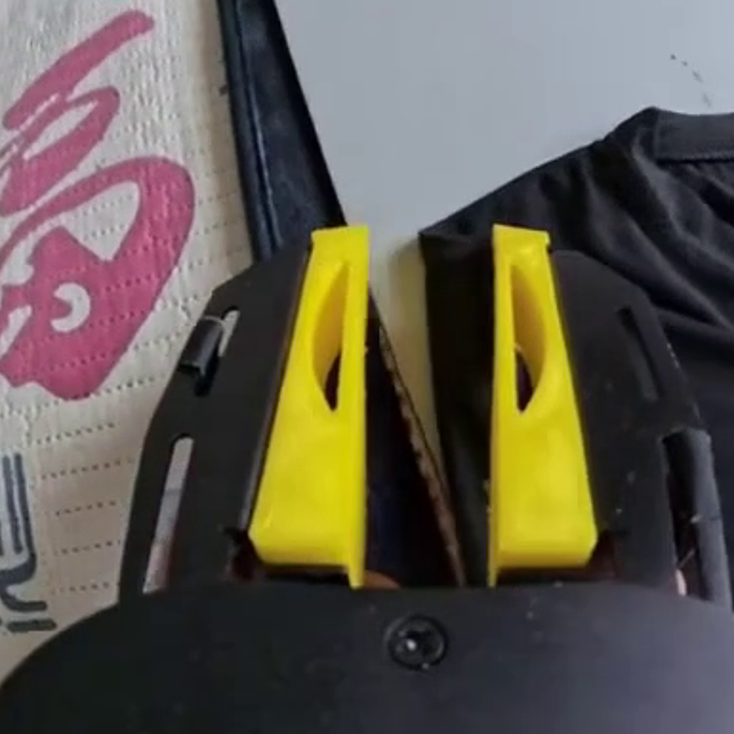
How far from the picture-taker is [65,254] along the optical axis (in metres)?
0.231

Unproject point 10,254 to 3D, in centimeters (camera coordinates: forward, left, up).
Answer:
(23.4, 17.9, 4.5)

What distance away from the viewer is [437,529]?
182 mm

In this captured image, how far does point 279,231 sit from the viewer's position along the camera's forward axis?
0.215m

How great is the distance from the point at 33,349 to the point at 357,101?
0.186m

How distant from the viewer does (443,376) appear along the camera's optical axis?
18.9cm

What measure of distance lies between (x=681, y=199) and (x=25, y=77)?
1.238 feet

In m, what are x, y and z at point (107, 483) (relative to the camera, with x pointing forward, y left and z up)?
(0.202, 0.101, -0.050)

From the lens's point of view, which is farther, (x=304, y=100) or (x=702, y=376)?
(x=304, y=100)

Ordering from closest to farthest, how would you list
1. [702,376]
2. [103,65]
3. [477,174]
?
[702,376] → [477,174] → [103,65]

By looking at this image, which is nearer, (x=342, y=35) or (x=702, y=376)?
(x=702, y=376)

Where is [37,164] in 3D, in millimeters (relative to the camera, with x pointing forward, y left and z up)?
(247, 182, 96)

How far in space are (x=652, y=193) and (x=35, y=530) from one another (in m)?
0.287

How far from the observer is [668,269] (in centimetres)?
18.6

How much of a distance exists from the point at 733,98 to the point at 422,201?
18.6 centimetres

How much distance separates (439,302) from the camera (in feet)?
0.639

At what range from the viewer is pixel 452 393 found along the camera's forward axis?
186 mm

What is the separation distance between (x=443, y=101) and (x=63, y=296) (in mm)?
197

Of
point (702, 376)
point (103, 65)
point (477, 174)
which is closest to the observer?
point (702, 376)

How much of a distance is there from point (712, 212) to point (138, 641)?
243mm

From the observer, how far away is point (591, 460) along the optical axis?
74 mm

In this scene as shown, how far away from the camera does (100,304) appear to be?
0.734ft
